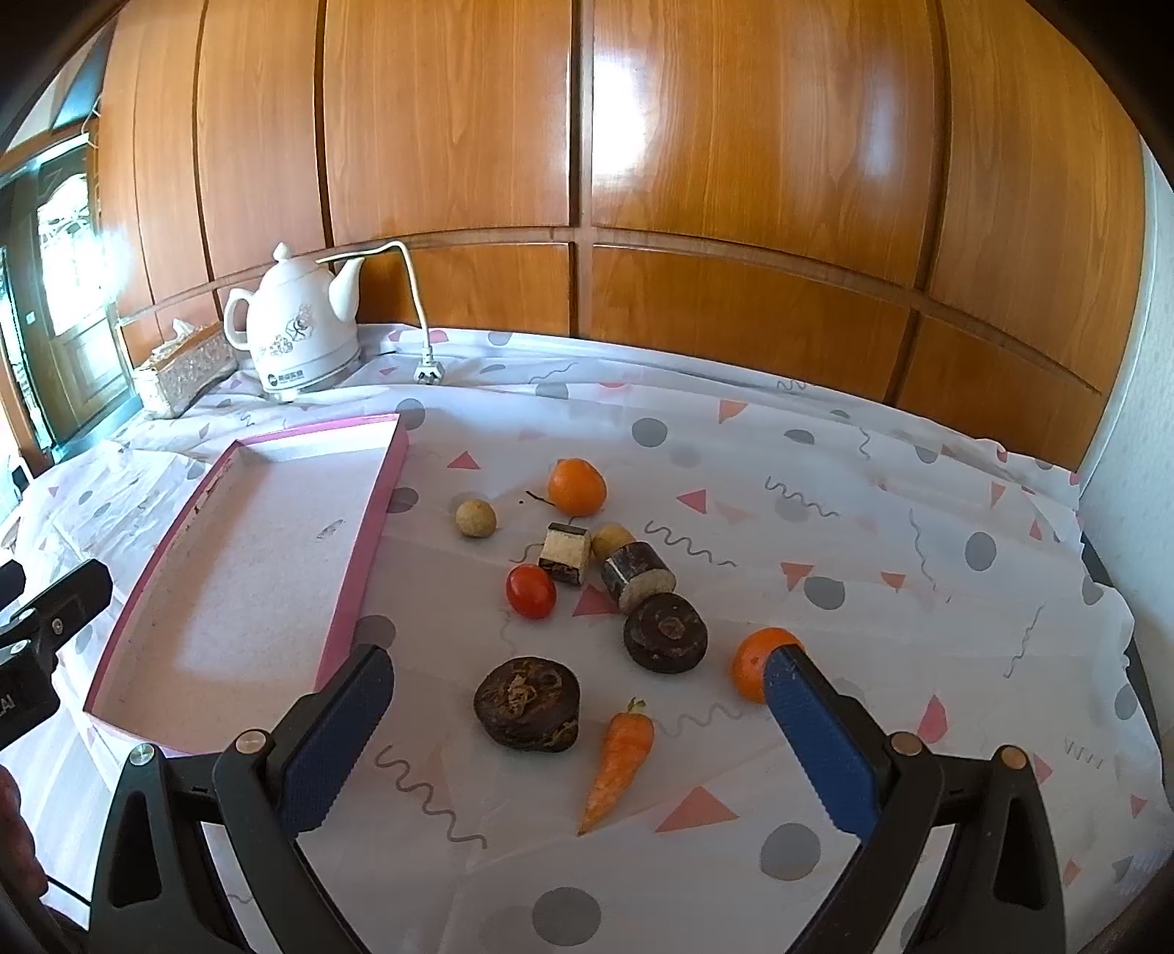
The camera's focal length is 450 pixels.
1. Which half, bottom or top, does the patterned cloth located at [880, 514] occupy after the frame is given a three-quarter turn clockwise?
top
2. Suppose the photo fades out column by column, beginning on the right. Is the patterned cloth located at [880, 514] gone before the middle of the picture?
yes
